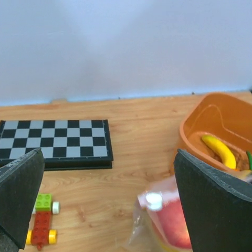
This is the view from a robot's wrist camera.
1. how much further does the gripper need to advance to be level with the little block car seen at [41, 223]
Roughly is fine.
Moving straight along its axis, the tool tip reaches the level of the little block car seen at [41, 223] after 0.06 m.
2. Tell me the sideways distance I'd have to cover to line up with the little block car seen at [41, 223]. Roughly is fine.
To line the gripper up with the little block car seen at [41, 223], it needs to move 0.14 m to the left.
